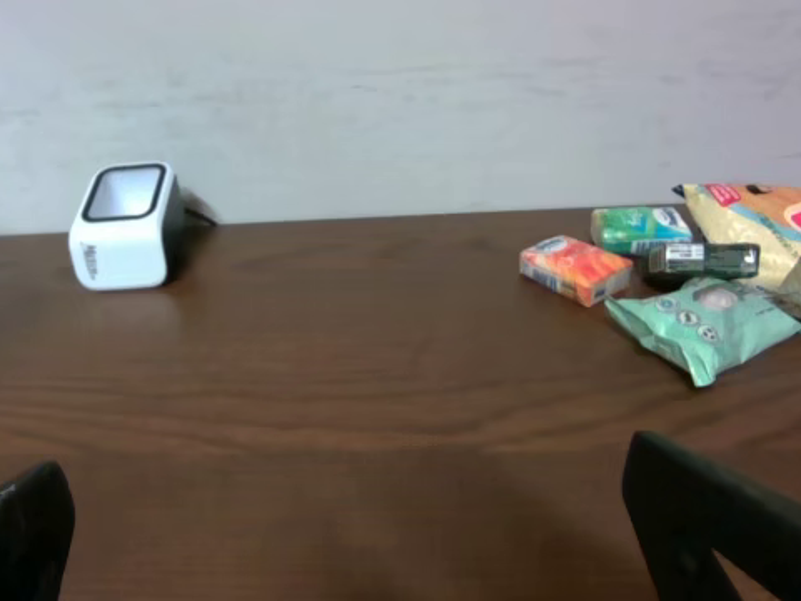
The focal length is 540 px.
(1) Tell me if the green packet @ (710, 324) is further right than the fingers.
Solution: Yes
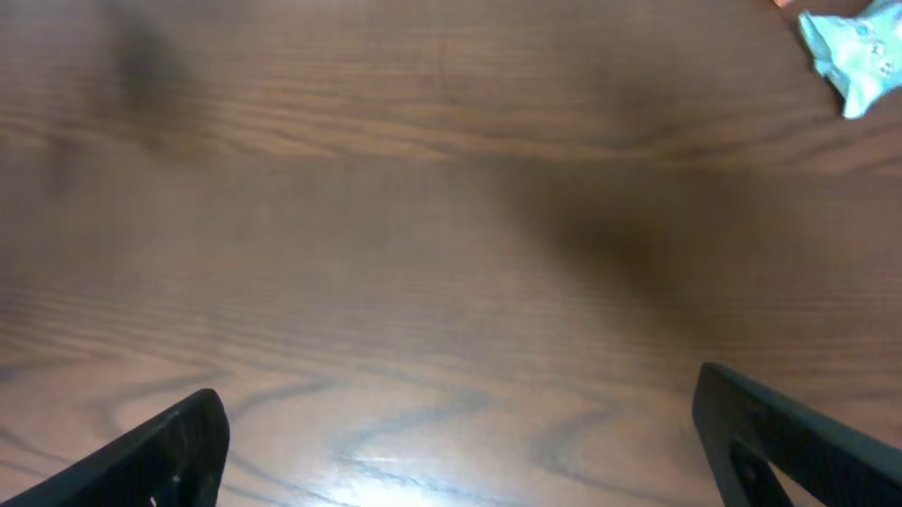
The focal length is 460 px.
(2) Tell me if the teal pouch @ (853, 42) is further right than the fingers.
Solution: Yes
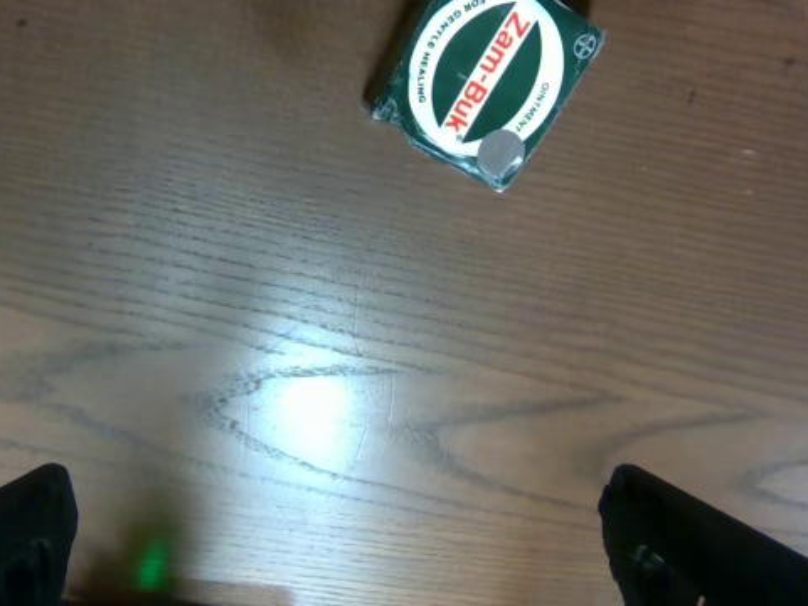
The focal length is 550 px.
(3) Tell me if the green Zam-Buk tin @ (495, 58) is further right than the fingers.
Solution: Yes
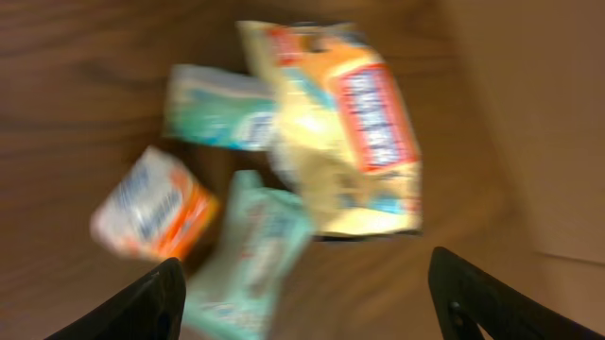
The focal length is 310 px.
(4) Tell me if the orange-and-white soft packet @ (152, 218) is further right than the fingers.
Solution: No
